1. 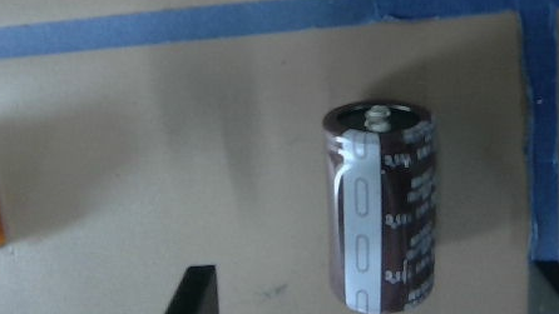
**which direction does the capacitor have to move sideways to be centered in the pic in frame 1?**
left

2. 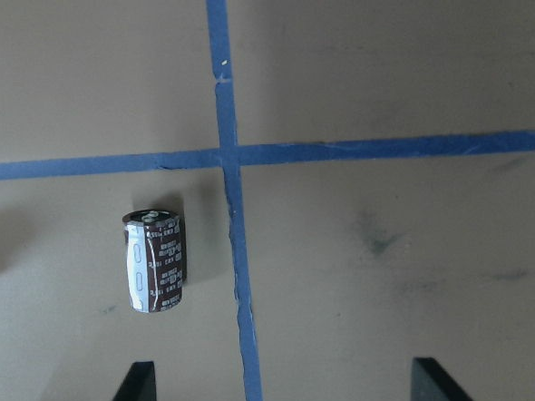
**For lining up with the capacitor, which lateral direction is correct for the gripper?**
left

